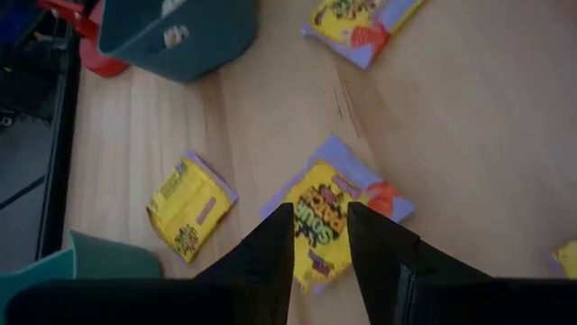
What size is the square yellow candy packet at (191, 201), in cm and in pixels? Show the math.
Actual size ≈ 7.3 cm
Opposite edges: (163, 239), (213, 173)
Size in pixels = sqrt((213 - 163)^2 + (239 - 173)^2) = 83 px
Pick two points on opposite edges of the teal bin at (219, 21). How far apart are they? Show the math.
Actual size ≈ 14.0 cm
Opposite edges: (98, 41), (251, 41)
Size in pixels = 251 - 98 = 153 px
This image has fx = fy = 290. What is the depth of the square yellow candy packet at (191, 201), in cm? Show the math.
Distance from the camera = focal length * actual size / size in pixels = 290 * 7.3 / 83 = 25.5 cm
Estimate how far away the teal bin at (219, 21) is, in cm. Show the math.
Distance from the camera = focal length * actual size / size in pixels = 290 * 14.0 / 153 = 26.5 cm
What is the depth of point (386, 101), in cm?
20.0
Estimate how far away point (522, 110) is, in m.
0.159
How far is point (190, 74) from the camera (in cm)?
29.5
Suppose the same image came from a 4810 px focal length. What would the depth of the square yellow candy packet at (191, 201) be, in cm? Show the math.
Distance from the camera = focal length * actual size / size in pixels = 4810 * 7.3 / 83 = 423.0 cm
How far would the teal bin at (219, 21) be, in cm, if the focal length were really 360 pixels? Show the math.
Distance from the camera = focal length * actual size / size in pixels = 360 * 14.0 / 153 = 32.9 cm
